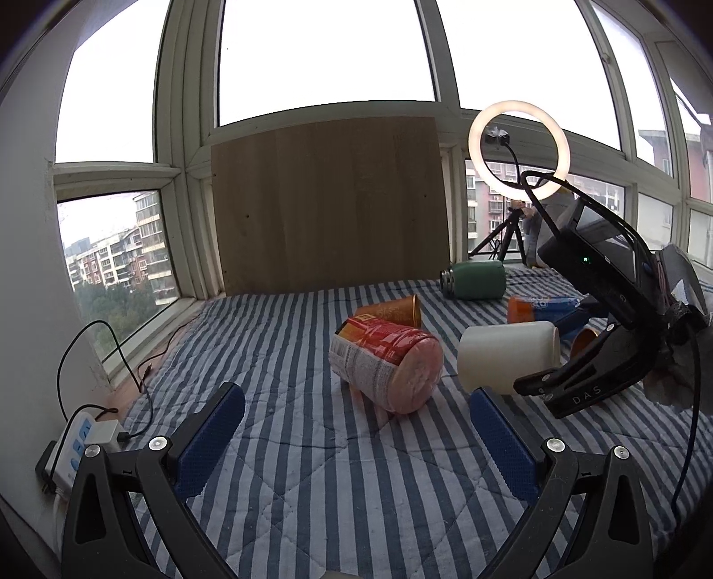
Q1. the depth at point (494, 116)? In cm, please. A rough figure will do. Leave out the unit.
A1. 46

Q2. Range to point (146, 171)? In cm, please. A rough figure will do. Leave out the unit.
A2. 42

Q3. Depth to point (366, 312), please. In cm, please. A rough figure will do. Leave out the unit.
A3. 37

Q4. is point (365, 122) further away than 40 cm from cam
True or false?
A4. true

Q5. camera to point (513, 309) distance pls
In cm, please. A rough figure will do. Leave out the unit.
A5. 34

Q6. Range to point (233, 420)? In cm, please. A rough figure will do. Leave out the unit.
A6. 10

